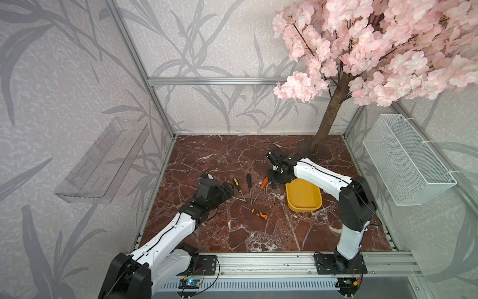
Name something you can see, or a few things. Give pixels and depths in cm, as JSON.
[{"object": "orange black stubby screwdriver", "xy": [265, 217], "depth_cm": 85.8}, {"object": "black yellow handle screwdriver", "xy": [235, 180], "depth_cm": 98.4}]
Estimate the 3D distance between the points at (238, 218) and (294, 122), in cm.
70.2
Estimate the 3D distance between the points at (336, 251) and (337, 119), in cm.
81.2
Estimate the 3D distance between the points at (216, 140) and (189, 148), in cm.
17.6
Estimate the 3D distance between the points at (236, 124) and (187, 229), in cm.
78.9
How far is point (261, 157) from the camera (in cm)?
111.4
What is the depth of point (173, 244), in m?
0.504
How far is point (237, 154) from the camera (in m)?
1.127
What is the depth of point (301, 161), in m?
0.624
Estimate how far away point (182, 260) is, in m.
0.596
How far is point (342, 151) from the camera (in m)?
1.146
